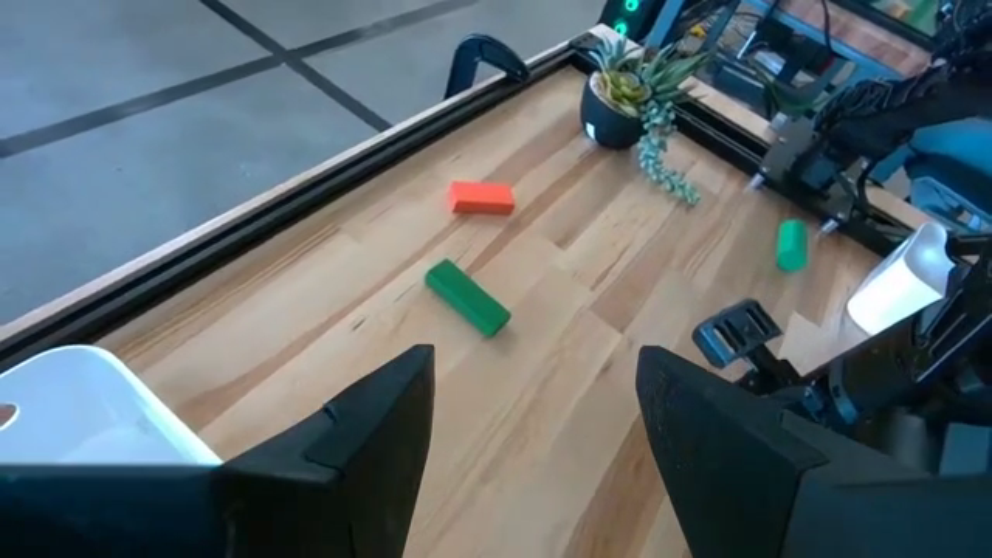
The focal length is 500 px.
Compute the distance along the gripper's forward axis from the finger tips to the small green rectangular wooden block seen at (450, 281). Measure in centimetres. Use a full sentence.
The fingertips would come level with the small green rectangular wooden block seen at (450, 281) after a forward move of 29.7 cm.
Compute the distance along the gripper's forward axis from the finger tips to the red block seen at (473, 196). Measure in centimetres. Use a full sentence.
The fingertips would come level with the red block seen at (473, 196) after a forward move of 38.9 cm.
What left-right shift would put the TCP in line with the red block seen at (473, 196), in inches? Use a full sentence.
The side offset from the fingertips to the red block seen at (473, 196) works out to 1.4 in to the left.
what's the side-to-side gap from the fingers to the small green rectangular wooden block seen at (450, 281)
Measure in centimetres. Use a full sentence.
The lateral move that lines the hand up with the small green rectangular wooden block seen at (450, 281) is 5.2 cm to the left.
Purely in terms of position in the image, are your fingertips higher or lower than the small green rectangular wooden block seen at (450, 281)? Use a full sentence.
The fingertips are lower in the image.
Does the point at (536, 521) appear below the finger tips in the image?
Yes.
